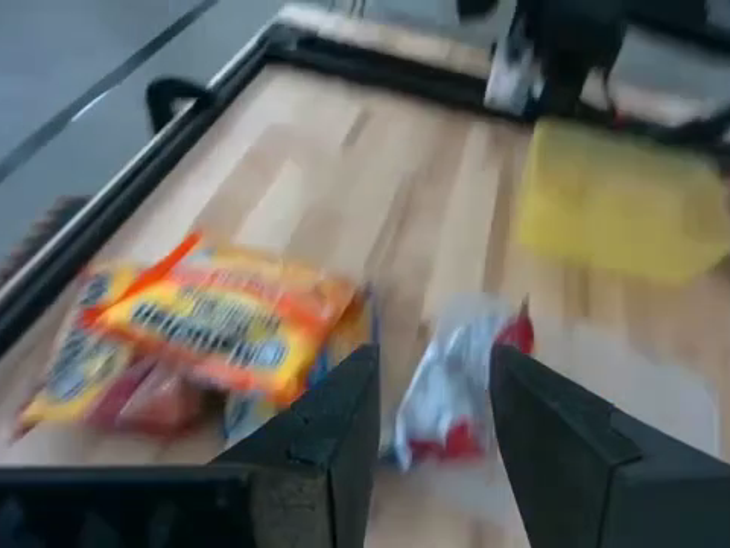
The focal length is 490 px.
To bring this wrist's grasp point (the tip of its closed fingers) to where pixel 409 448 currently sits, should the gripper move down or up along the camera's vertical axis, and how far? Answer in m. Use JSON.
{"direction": "down", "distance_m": 0.076}

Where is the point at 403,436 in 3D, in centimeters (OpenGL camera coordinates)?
(2.2, -9.1, -27.4)

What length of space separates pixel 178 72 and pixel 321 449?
2475 mm

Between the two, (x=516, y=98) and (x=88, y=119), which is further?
(x=88, y=119)

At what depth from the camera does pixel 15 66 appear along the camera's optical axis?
211.4cm

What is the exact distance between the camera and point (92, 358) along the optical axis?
0.32 m

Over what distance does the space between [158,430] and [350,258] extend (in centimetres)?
20.7

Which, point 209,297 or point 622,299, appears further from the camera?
point 622,299

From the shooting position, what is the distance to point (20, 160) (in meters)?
1.75

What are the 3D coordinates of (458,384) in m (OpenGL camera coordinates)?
(0.051, -0.060, -0.265)

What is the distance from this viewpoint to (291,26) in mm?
681

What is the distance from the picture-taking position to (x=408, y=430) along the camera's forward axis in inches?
10.64

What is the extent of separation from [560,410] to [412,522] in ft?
0.89

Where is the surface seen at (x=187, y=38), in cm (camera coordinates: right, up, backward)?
(-84.8, 112.9, -241.3)

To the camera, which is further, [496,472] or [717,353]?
[717,353]

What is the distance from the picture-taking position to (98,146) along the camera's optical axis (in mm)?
1844

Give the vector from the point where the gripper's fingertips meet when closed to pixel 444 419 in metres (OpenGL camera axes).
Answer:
(0.024, -0.052, -0.134)

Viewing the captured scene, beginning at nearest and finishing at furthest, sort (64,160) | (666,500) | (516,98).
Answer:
(666,500), (516,98), (64,160)

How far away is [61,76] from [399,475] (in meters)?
2.39

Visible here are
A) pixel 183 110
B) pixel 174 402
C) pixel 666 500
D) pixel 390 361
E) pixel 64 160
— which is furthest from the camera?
pixel 64 160

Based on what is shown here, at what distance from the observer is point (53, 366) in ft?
1.04

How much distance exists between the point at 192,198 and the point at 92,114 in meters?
1.82

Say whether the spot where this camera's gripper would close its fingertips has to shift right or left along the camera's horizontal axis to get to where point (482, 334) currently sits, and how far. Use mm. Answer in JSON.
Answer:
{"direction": "right", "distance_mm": 53}

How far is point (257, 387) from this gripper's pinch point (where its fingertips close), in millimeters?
194

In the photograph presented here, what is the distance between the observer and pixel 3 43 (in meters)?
2.22

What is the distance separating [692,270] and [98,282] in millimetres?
492

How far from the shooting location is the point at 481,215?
0.49 meters
